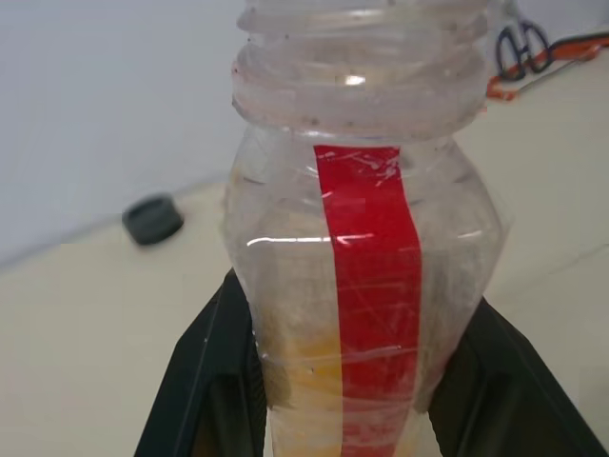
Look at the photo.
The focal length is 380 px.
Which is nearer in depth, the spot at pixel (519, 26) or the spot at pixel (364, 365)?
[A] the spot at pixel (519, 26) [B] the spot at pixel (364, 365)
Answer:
[B]
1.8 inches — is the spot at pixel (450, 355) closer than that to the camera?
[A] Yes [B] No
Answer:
[B]
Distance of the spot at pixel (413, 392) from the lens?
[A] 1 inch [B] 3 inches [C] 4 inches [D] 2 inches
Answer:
[B]
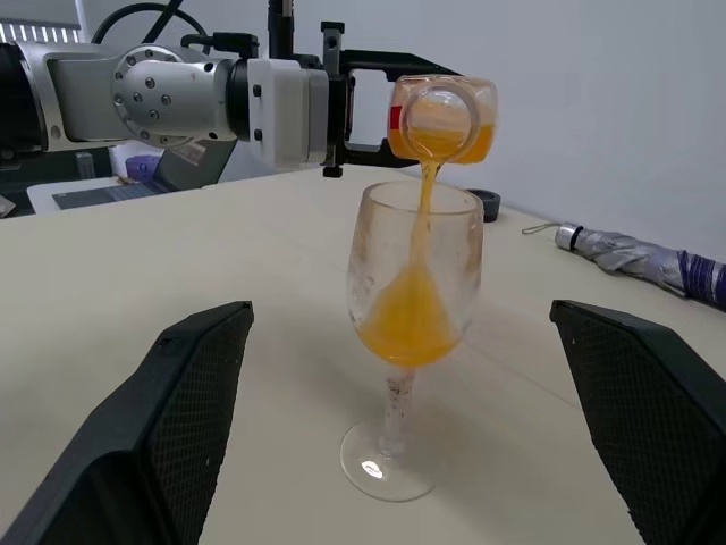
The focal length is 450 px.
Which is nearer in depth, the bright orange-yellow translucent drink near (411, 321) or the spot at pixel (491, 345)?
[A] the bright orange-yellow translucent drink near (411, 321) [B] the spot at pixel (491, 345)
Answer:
[A]
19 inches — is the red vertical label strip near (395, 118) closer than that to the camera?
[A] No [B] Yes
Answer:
[B]
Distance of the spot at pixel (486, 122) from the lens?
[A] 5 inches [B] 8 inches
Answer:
[B]
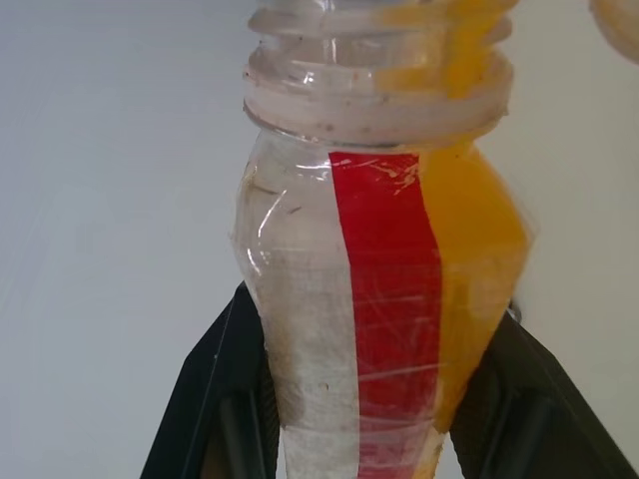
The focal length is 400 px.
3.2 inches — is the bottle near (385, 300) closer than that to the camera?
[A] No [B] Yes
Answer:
[B]
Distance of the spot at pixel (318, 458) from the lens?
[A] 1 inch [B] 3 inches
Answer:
[B]
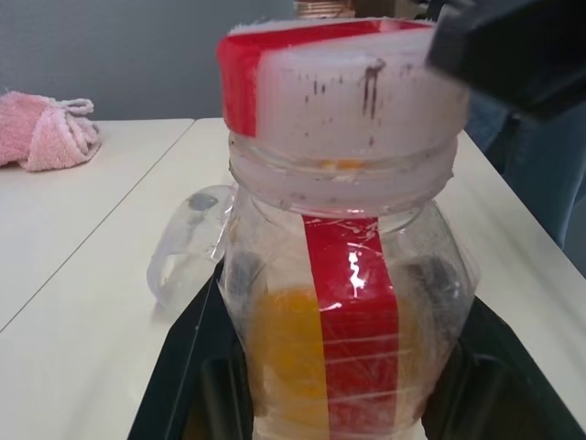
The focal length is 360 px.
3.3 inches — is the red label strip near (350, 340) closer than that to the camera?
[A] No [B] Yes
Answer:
[B]
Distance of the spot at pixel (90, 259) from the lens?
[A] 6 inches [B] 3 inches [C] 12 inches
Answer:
[C]
